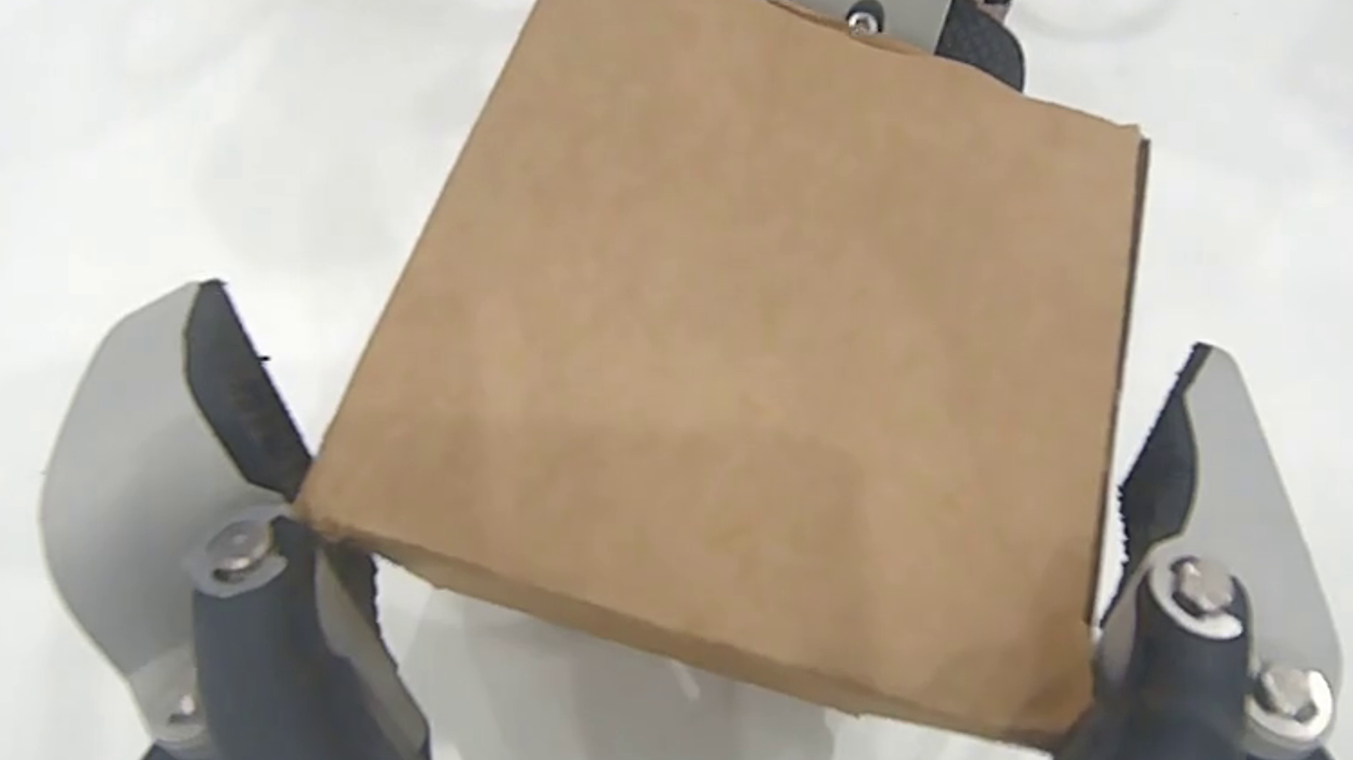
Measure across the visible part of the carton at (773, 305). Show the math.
Real span ≈ 8.2 cm
Edges: (458, 161), (1110, 460)
Apparent span = √((1110 − 458)² + (460 − 161)²) = 717 px
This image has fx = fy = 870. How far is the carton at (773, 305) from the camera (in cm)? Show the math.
Distance = focal length × real span ÷ apparent span = 870 × 8.2 ÷ 717 = 9.9 cm
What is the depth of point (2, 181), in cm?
16.5
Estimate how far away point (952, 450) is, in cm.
9.4
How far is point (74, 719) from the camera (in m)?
0.134
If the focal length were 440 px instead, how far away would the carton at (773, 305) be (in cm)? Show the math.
Distance = focal length × real span ÷ apparent span = 440 × 8.2 ÷ 717 = 5.0 cm
